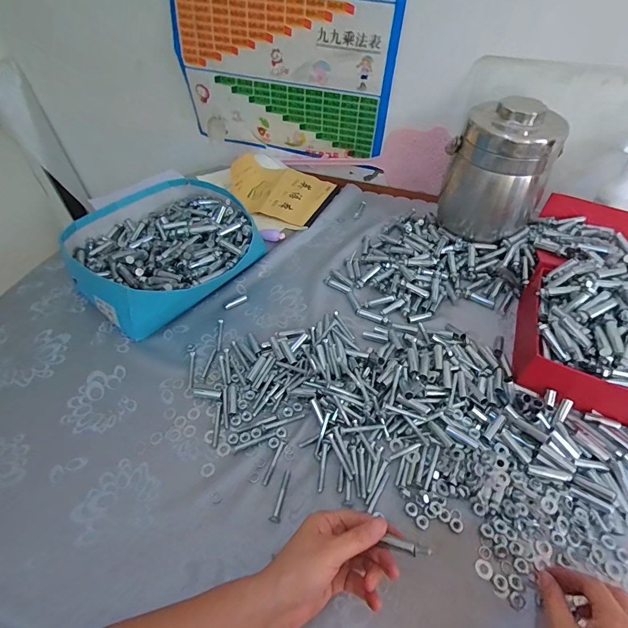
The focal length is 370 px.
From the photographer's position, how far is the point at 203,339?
55.6cm

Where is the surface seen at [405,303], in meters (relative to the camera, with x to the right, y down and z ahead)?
(0.146, -0.017, 0.589)

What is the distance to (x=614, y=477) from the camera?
1.330ft

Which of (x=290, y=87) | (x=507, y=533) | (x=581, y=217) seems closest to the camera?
(x=507, y=533)

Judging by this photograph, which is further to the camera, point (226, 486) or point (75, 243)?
point (75, 243)

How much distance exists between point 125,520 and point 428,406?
0.36m

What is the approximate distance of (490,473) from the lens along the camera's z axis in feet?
1.36

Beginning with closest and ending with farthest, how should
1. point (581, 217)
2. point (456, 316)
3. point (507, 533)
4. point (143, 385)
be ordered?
1. point (507, 533)
2. point (143, 385)
3. point (456, 316)
4. point (581, 217)

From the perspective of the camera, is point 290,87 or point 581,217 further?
point 290,87

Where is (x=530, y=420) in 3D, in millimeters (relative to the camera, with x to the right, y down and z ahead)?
(259, 127, 441)

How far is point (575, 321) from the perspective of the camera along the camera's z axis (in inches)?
18.02

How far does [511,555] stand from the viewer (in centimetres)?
37.1

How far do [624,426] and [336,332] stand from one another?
38.2 centimetres

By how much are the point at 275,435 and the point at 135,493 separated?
0.543 ft

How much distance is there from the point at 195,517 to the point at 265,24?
32.75 inches

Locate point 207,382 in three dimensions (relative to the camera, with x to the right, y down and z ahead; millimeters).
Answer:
(-146, 94, 505)

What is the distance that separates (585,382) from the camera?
0.45 meters

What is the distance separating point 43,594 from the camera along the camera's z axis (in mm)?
353

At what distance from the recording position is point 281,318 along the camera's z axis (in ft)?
1.94

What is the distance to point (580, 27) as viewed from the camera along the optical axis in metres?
0.59

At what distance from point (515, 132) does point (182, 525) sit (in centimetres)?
68.4

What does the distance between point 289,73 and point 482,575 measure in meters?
0.87

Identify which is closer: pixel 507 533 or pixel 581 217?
pixel 507 533
